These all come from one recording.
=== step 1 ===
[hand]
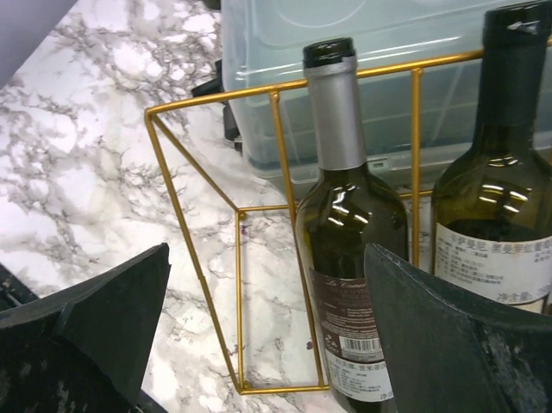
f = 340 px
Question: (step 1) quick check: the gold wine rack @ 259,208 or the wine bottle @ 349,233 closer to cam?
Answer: wine bottle

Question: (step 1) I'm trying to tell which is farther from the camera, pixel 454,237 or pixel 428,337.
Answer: pixel 454,237

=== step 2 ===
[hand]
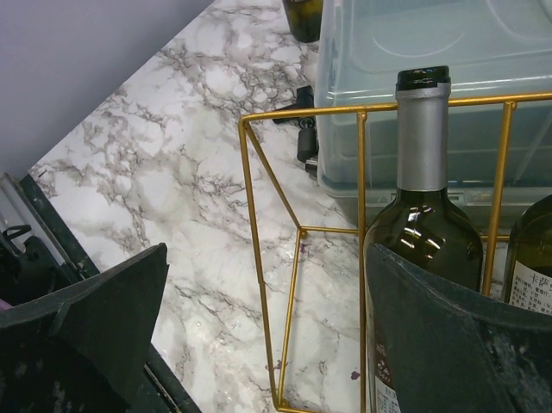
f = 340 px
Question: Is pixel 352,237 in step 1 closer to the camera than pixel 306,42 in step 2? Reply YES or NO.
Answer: YES

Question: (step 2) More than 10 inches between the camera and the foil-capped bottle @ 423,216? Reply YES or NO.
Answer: NO

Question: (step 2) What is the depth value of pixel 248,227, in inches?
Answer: 17.5

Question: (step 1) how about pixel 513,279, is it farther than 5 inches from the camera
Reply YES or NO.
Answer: YES

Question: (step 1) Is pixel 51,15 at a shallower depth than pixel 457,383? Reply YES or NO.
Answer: NO

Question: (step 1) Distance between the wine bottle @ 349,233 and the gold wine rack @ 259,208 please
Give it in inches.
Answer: 8.1

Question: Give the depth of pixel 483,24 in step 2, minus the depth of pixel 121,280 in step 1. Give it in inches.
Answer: 4.4

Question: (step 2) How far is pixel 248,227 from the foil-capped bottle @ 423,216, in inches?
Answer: 10.8

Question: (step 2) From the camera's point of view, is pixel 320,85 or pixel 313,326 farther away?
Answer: pixel 313,326

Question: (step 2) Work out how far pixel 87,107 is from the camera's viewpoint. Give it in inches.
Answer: 26.4

